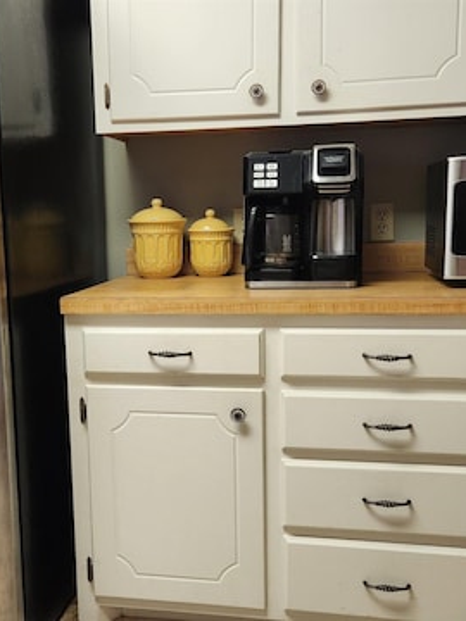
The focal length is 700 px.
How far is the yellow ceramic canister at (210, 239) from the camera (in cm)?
204.7
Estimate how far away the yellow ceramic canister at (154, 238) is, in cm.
200.0
